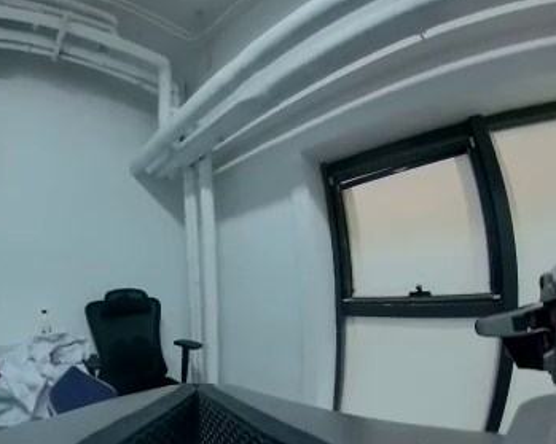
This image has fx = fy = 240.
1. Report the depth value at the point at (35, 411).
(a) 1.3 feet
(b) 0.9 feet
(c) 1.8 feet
a
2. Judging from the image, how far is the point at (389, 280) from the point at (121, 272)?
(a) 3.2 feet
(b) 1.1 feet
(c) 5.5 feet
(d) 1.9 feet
c
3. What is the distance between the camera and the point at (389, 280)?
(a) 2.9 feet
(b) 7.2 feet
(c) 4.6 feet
c
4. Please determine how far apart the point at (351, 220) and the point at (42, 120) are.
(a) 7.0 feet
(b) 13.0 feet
a
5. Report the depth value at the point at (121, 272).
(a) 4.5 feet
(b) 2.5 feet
a
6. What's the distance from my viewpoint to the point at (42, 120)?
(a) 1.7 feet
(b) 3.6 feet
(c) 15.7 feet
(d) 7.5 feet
b
